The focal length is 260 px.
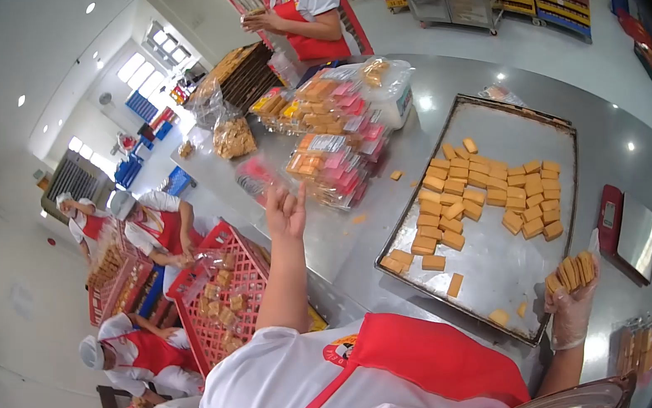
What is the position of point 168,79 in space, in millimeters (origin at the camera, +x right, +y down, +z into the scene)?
(-3846, -3168, 4913)

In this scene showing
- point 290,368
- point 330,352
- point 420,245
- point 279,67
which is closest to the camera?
point 290,368

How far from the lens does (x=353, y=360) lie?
0.730 feet

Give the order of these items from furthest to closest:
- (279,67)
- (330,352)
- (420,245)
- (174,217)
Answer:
(174,217)
(279,67)
(420,245)
(330,352)

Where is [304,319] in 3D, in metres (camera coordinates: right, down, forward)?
(-0.037, 0.205, 0.424)

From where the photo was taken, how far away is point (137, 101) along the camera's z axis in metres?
5.17

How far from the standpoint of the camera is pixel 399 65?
54.1 cm

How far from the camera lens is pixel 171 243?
4.511 ft

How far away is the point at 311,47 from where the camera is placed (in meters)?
1.03

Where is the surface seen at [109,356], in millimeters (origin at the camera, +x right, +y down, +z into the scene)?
(-1056, 748, 739)

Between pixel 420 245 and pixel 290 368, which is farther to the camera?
pixel 420 245

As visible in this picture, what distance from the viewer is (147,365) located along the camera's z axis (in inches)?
38.56

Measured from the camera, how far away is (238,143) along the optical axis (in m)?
0.90

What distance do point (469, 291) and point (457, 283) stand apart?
0.03 metres

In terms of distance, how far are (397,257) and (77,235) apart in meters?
2.83

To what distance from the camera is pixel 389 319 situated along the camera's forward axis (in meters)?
0.30

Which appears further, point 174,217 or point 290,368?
point 174,217

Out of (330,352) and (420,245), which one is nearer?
(330,352)

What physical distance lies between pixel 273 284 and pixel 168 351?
4.151 ft

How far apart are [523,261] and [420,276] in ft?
0.61

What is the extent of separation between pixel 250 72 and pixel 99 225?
191.1 cm

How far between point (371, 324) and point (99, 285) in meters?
2.23

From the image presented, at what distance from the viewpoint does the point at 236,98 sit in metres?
1.01
